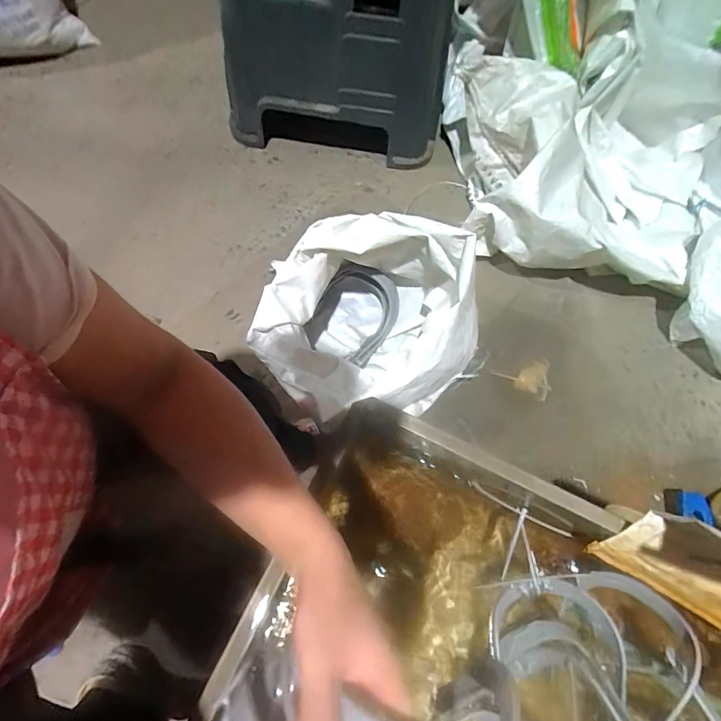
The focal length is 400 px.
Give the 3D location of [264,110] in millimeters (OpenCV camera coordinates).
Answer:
(-239, -621, 1006)

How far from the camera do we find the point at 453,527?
2.258 feet

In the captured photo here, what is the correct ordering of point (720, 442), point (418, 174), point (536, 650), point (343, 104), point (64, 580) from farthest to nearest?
1. point (418, 174)
2. point (343, 104)
3. point (720, 442)
4. point (536, 650)
5. point (64, 580)

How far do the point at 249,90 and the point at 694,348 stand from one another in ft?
3.83

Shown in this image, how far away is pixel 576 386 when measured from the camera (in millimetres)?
867

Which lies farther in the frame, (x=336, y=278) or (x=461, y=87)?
(x=461, y=87)

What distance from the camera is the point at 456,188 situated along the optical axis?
3.282 feet

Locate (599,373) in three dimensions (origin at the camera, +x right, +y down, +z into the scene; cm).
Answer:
(51.8, 2.8, 87.7)

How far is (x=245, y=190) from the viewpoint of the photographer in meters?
1.05

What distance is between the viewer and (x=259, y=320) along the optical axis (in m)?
0.65

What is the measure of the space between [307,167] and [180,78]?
501 mm

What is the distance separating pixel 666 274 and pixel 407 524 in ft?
2.29

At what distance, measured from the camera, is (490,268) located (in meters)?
0.93

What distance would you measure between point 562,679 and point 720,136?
43.59 inches

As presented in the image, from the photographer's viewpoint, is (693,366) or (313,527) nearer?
(313,527)

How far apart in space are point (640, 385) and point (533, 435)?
252 mm

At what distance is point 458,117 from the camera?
980 millimetres

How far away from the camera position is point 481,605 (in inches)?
25.41

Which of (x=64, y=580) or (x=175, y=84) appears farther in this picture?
(x=175, y=84)

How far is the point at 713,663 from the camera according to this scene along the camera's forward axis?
607mm

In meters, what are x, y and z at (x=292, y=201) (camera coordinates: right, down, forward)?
(-0.176, -0.409, 1.041)

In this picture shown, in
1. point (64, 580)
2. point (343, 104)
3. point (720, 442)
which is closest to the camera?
point (64, 580)

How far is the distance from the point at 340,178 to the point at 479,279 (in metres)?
0.42
